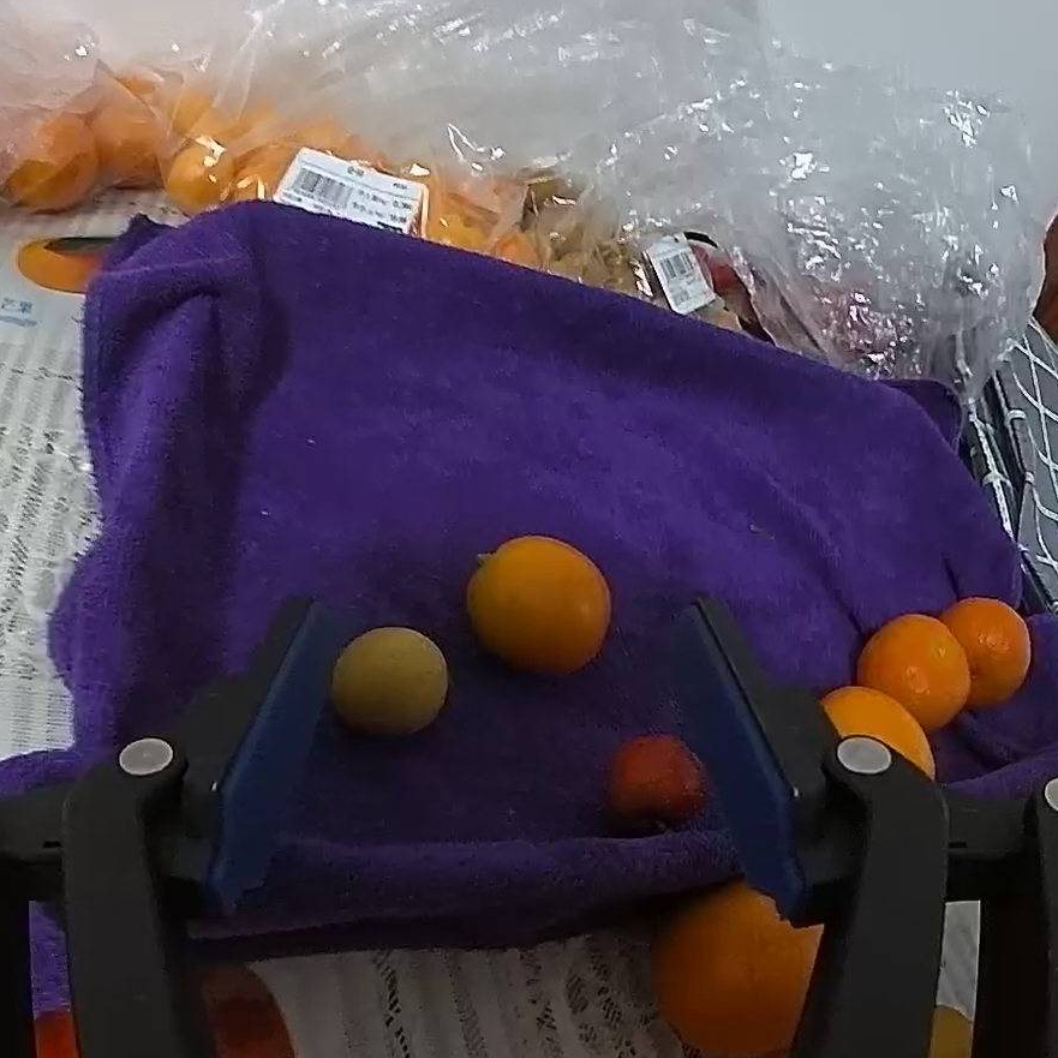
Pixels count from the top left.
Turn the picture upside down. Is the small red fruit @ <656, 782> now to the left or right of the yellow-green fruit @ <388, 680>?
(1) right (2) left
2
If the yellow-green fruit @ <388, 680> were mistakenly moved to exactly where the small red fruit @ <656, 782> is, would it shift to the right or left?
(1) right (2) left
1
